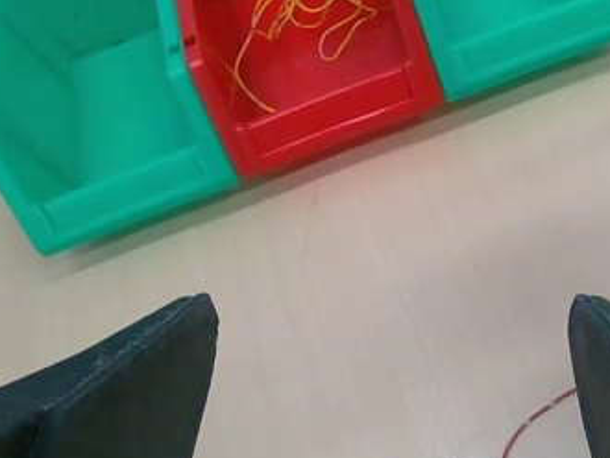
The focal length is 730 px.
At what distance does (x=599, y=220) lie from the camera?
0.35 meters

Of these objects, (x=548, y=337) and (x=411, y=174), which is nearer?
(x=548, y=337)

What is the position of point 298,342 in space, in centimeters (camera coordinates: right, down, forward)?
(-0.2, 5.8, 37.6)

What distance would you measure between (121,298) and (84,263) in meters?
0.04

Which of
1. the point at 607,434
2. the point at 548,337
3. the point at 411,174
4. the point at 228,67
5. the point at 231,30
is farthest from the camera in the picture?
the point at 231,30

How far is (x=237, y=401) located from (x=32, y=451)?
0.966 ft

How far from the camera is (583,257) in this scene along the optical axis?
344 mm

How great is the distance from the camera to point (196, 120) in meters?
0.40

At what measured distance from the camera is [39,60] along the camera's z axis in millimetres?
491

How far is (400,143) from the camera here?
0.41m

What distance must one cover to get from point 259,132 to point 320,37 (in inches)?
4.08

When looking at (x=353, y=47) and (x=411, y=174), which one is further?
(x=353, y=47)

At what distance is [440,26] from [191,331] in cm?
28.1

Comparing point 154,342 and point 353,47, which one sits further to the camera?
point 353,47

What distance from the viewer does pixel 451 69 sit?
37.9 cm

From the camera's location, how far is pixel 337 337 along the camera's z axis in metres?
0.37

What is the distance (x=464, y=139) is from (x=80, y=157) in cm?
24.4

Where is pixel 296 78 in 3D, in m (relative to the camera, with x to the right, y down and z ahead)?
(-0.004, -0.094, 0.458)

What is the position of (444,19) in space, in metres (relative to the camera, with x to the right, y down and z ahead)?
(0.087, -0.131, 0.445)

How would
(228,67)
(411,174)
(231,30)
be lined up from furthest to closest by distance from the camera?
(231,30)
(228,67)
(411,174)

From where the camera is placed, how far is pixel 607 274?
336 millimetres

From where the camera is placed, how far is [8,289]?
46.1 cm

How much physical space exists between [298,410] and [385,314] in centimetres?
6.4
